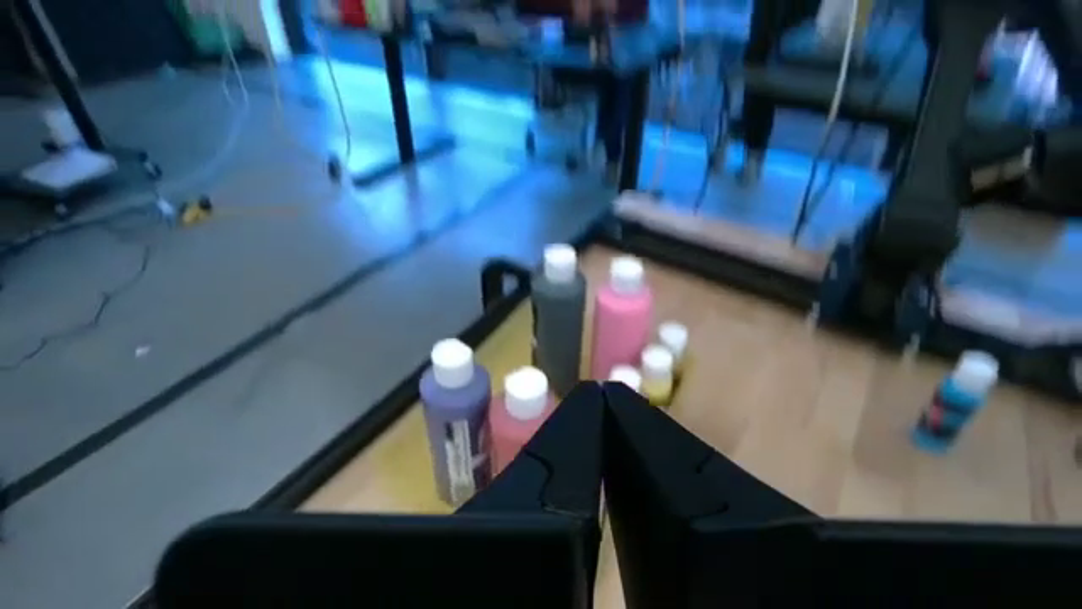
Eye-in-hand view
In terms of the image's left and right, which way does the blue bottle at (964,389) go to reach the white-capped yellow bottle at (655,354)?
A: right
B: left
B
If the white cap at (452,354) stays put, which way does the white-capped yellow bottle at (655,354) go to reach it, right or left?
A: right
B: left
B
